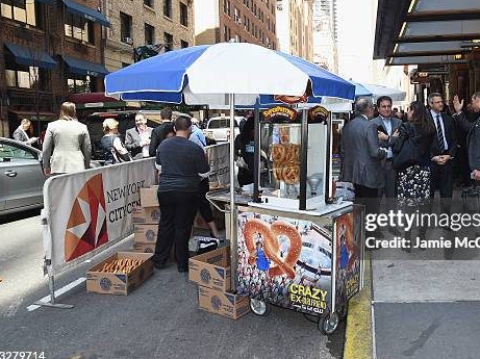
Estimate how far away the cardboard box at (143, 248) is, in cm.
679.7
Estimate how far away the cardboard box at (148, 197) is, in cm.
675.0
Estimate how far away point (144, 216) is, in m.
6.785
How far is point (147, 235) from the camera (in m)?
6.785
